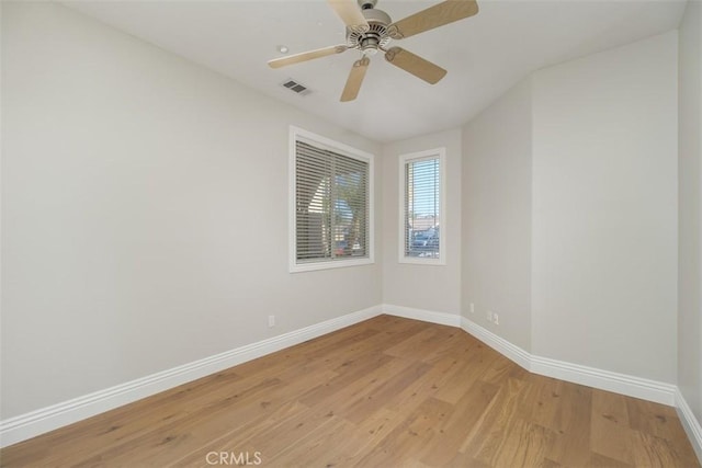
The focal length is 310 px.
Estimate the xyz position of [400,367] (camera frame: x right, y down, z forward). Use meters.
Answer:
(0.47, 1.27, 2.90)

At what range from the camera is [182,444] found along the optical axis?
184 cm

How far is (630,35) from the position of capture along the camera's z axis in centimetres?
227

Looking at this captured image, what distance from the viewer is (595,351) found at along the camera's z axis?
252cm

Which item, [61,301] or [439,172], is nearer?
[61,301]

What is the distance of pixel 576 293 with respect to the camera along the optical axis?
2588mm

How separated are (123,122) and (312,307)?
101 inches

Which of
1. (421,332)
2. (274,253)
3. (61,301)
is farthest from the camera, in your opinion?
(421,332)

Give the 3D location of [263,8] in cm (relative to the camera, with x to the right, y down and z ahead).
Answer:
(-57, -148, 200)

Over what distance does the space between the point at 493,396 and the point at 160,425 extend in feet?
7.85

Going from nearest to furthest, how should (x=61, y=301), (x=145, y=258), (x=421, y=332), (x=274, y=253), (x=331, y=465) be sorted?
(x=331, y=465), (x=61, y=301), (x=145, y=258), (x=274, y=253), (x=421, y=332)

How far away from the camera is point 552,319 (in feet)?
8.88

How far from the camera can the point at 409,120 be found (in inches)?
153

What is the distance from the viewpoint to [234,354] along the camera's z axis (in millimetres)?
2918

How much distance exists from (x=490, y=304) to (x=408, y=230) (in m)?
1.65

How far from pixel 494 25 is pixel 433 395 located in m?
2.77

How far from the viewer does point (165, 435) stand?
192cm

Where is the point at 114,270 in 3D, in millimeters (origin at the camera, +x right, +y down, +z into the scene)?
(-1696, 260, 2193)

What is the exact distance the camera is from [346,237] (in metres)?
4.34

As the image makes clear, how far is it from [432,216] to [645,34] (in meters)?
2.69

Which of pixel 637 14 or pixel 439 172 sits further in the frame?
pixel 439 172

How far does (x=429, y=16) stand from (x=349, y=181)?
9.61 feet
